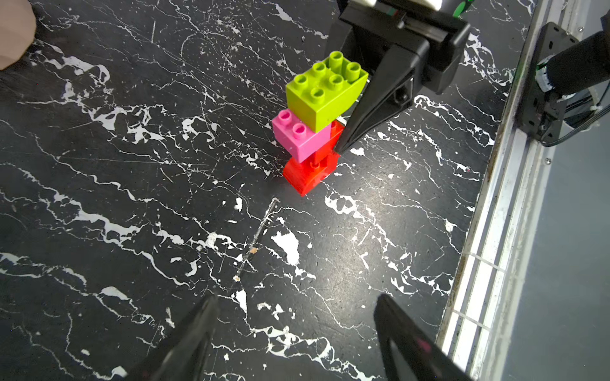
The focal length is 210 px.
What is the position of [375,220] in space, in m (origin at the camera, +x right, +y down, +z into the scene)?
(0.100, 0.041, 0.275)

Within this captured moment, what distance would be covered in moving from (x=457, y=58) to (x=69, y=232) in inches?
14.86

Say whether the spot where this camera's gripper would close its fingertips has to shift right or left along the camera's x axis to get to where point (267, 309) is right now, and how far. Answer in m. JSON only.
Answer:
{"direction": "left", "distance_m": 0.034}

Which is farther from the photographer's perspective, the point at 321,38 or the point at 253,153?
the point at 321,38

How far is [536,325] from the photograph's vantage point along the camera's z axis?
0.967ft

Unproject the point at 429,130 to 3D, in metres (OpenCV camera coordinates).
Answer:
(0.189, -0.075, 0.305)

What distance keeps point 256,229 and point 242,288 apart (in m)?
0.063

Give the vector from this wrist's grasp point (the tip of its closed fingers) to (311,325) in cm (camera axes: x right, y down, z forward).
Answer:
(1.6, 10.0, 15.1)

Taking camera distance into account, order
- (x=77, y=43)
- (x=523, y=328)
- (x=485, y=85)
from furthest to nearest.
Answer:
1. (x=485, y=85)
2. (x=523, y=328)
3. (x=77, y=43)

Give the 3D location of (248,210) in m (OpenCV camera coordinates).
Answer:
(-0.058, 0.026, 0.251)

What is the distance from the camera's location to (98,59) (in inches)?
9.63

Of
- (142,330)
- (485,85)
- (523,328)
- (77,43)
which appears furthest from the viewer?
(485,85)

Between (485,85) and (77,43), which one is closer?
(77,43)

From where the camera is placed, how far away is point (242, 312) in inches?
9.30

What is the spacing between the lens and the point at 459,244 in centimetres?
29.1

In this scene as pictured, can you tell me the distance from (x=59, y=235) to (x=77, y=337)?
9.6 cm

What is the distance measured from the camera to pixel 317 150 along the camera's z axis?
0.164 m

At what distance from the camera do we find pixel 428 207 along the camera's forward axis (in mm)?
290

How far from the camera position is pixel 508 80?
13.47 inches

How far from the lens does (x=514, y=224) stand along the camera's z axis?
1.014 feet

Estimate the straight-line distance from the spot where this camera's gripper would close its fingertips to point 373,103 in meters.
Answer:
0.133

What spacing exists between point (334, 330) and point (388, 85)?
24.6 centimetres

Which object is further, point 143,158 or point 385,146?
point 385,146

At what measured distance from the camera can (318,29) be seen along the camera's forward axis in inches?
11.67

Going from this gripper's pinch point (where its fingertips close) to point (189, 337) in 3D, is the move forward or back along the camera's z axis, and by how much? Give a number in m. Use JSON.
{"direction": "back", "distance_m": 0.026}

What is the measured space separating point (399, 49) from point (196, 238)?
0.813 feet

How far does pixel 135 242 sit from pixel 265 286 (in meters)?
0.146
